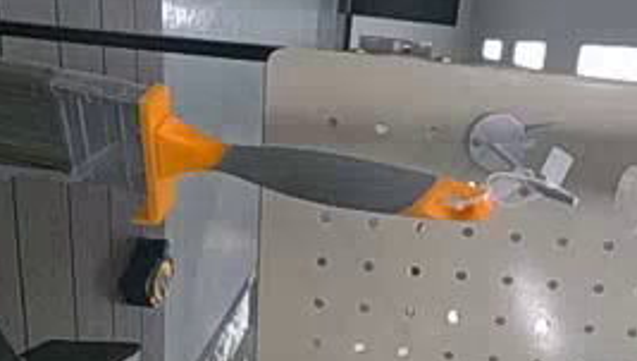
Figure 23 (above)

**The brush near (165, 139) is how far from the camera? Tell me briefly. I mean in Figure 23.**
214 mm from the camera.

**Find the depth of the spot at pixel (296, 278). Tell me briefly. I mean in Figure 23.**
Estimated at 330 mm.

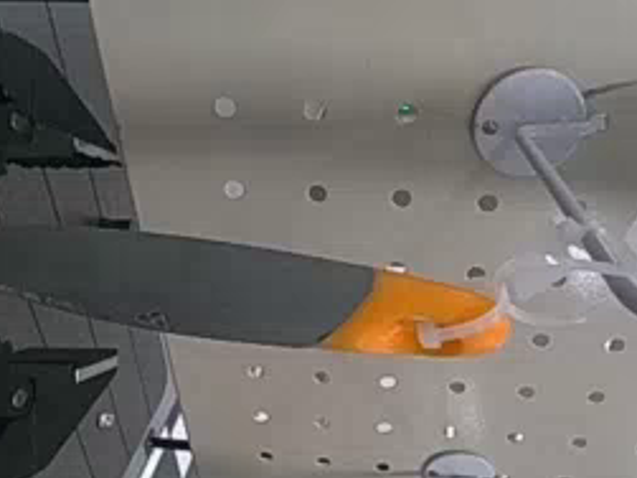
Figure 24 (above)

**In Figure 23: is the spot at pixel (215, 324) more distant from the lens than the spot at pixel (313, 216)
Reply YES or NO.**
YES.

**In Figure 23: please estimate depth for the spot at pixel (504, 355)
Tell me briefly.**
Estimated at 326 mm.

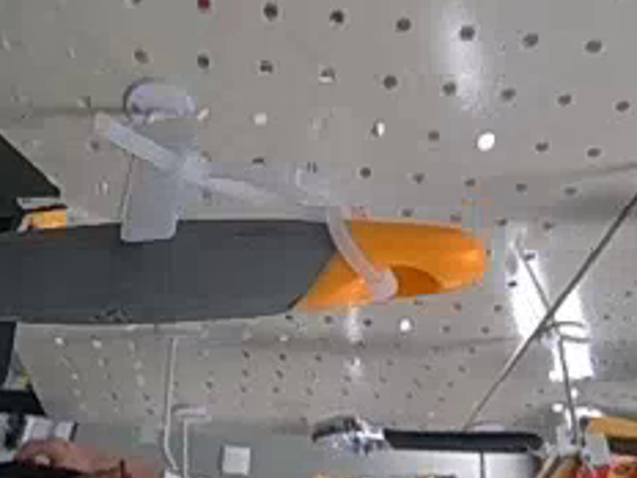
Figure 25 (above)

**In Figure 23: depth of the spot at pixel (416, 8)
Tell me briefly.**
I'd estimate 5594 mm.

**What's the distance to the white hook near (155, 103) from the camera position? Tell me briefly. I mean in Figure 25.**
About 287 mm from the camera.

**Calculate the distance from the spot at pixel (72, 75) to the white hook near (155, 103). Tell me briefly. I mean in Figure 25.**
approx 40 mm

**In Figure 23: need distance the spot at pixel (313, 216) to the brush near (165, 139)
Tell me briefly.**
Somewhere around 123 mm.

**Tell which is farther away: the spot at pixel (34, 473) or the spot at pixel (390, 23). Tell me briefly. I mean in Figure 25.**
My answer is the spot at pixel (34, 473).

